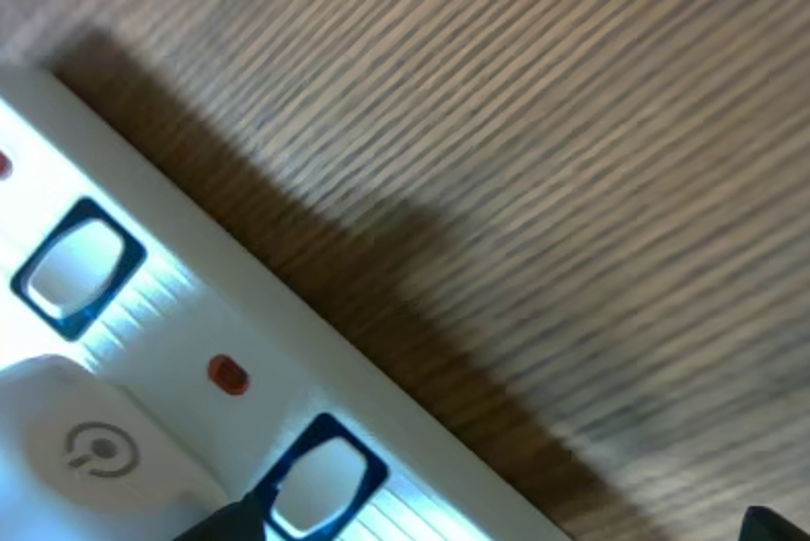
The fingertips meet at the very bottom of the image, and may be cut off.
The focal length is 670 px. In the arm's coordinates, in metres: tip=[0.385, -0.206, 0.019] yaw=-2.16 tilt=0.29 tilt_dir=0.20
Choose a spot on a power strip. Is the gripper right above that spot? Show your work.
Power strip: pixel (33, 249)
Going straight down, the gripper lands at: (531, 449)
Error right in the picture ~ -0.083 m
Error up in the picture ~ 0.037 m
Picture right, in the arm's axes = (cos(yaw), sin(yaw)) = (cos(-2.16), sin(-2.16)) = (-0.556, -0.831)
Picture up, in the arm's axes = (-sin(yaw), cos(yaw)) = (0.831, -0.556)
Move = error right * picture right + error up * picture up = -0.083 * (-0.556, -0.831) + 0.037 * (0.831, -0.556) = (0.077, 0.048) m
Target = tip + move = (0.385, -0.206) + (0.077, 0.048) = (0.462, -0.158) m
Distance to move = sqrt(0.077**2 + 0.048**2) = 0.091 m
Lined up (within 0.02 m)? 0.091 >= 0.02, so no
